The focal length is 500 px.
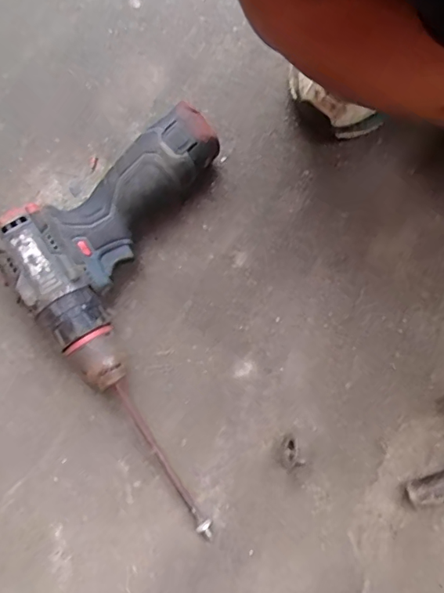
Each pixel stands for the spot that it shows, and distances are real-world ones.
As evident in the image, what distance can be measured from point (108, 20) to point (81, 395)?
334mm

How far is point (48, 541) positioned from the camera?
37.2 centimetres

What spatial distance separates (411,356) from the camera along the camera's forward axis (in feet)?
1.339

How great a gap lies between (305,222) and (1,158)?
10.59 inches

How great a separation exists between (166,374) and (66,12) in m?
0.338

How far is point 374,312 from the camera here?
414mm

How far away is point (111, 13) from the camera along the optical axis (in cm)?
45.1

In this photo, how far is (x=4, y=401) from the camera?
392 mm

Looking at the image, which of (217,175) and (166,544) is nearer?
(166,544)

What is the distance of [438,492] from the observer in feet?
1.184

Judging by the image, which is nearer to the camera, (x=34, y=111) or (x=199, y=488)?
(x=199, y=488)

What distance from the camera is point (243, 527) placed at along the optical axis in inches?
15.01

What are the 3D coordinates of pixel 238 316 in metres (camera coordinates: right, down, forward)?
(0.014, 0.017, 0.413)

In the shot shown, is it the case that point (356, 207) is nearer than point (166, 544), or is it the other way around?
point (166, 544)

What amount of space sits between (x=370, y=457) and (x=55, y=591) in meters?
0.259

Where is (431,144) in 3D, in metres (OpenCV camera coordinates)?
(0.185, -0.134, 0.446)

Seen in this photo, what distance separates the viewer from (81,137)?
0.434m

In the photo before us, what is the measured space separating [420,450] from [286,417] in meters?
0.108

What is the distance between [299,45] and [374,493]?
1.060 ft

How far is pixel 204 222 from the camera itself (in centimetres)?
42.8

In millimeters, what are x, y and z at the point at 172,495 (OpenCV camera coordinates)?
(-38, 154, 384)
